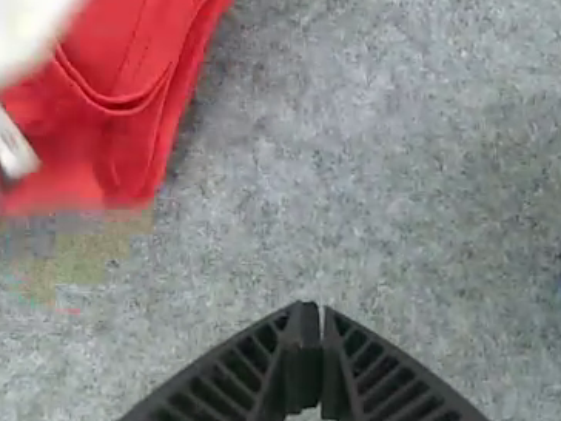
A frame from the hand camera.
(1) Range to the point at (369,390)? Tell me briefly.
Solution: Depth: 10.7 centimeters.
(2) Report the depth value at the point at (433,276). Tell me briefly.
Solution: I'd estimate 28.1 centimeters.
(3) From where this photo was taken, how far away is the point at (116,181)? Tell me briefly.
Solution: 26.0 centimeters or so.
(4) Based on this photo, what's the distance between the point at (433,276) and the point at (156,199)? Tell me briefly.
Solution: Best guess: 11.5 centimeters.
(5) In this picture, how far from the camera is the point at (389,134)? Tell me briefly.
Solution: It's roughly 28.5 centimeters from the lens.
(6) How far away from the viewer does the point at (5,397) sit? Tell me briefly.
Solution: It's roughly 26.9 centimeters from the lens.
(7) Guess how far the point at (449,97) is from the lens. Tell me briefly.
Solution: That's 28.8 centimeters.
